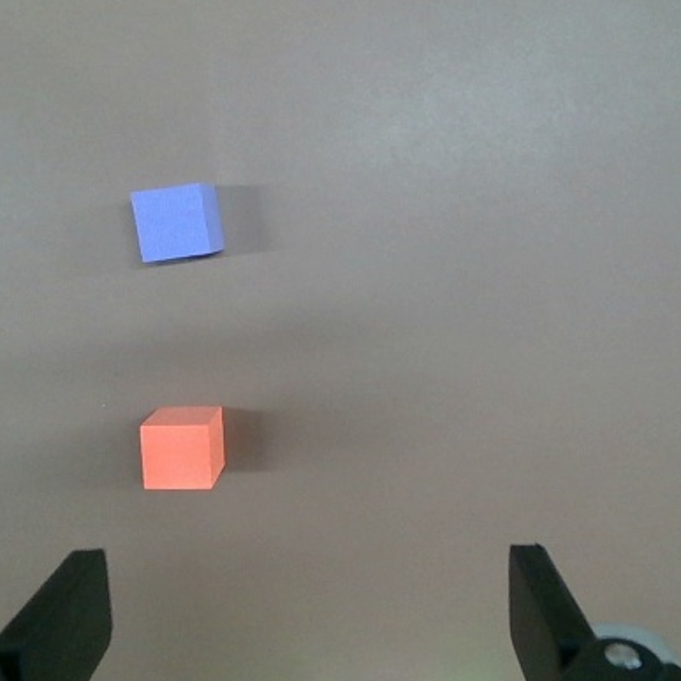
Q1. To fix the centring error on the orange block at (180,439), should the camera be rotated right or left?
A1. left

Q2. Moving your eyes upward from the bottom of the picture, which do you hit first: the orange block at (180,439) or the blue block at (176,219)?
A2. the orange block

